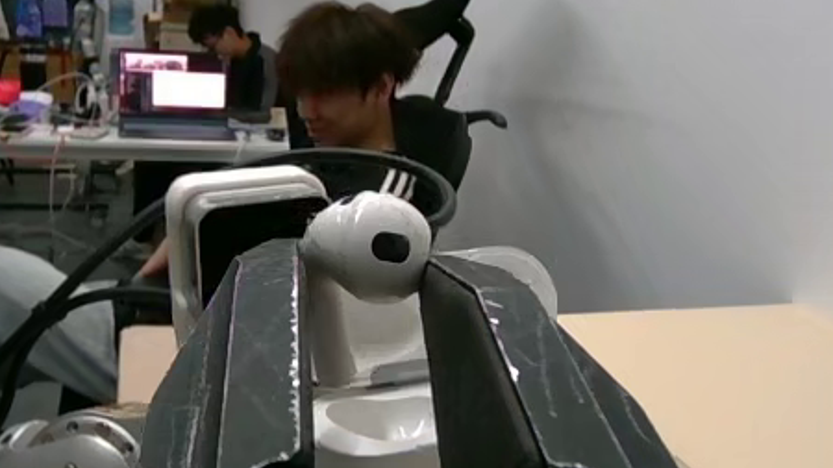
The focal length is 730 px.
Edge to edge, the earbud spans 1.7 cm.
